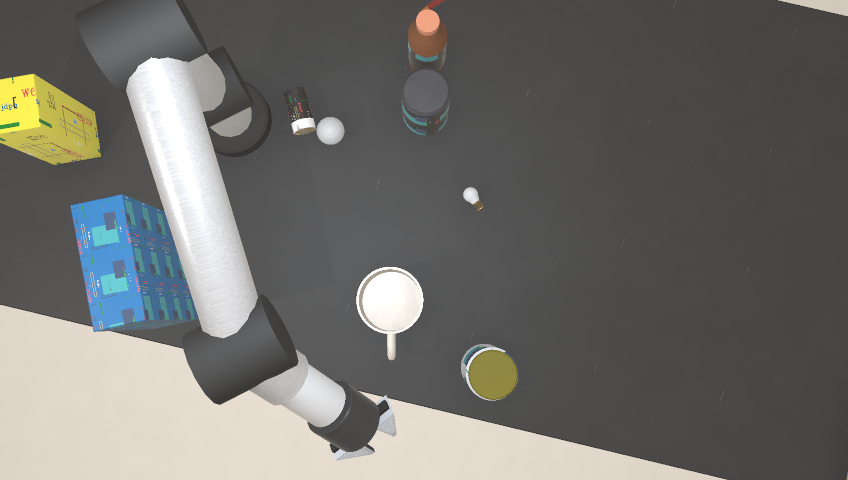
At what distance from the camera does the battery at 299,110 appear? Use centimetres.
Estimated at 115.0 cm.
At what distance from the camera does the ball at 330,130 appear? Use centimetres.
Estimated at 114.1 cm.
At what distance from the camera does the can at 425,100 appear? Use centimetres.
Estimated at 106.1 cm.
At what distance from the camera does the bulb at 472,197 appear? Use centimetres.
Estimated at 115.3 cm.
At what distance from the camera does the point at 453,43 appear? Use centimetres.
Estimated at 119.4 cm.
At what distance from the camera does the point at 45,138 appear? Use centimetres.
Estimated at 104.0 cm.
